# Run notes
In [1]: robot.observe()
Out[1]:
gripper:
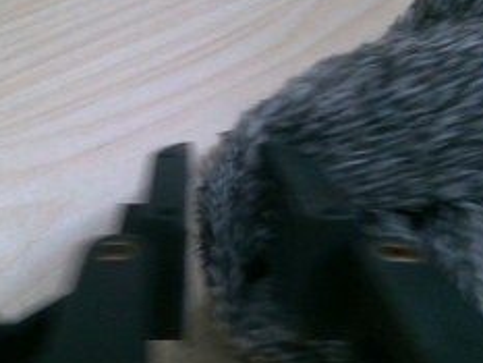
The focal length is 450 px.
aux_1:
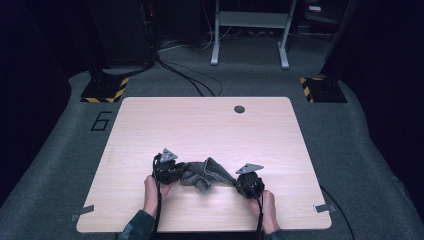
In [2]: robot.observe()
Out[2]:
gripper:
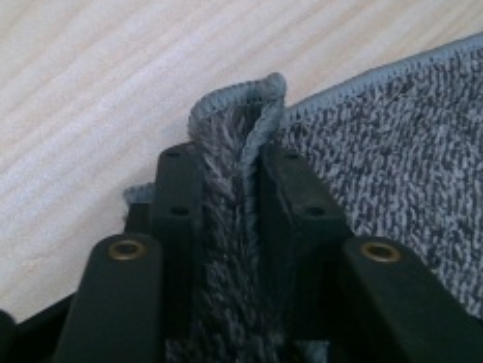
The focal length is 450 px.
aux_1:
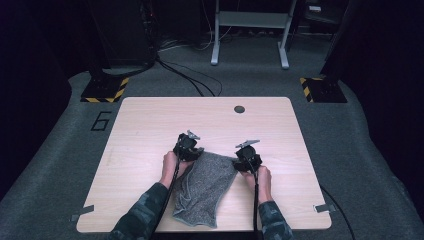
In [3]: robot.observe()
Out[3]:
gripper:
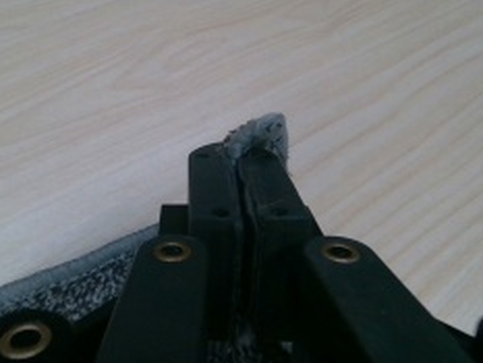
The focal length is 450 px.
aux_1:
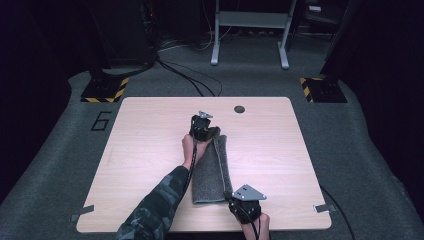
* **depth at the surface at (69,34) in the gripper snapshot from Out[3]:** 200 millimetres
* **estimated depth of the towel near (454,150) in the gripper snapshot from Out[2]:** 107 millimetres
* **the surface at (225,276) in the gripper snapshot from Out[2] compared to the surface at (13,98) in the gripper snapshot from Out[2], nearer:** the surface at (225,276) in the gripper snapshot from Out[2]
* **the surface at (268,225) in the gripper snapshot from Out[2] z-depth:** 89 millimetres
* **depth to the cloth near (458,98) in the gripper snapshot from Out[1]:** 98 millimetres
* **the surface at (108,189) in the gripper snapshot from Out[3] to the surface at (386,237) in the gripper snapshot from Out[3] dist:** 109 millimetres
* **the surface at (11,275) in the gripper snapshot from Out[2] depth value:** 105 millimetres
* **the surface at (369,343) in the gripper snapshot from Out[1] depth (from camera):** 68 millimetres
